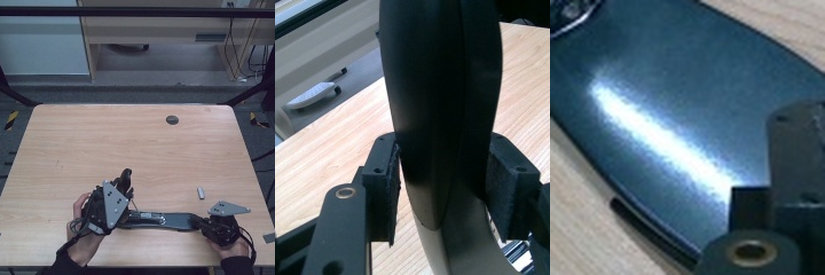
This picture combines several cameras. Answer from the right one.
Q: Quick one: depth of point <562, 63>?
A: About 14.4 cm.
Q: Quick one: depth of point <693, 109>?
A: About 12.9 cm.
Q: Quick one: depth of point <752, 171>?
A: About 9.9 cm.
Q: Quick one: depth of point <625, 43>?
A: About 14.2 cm.
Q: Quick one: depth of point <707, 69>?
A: About 13.3 cm.
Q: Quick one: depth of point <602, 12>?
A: About 14.8 cm.
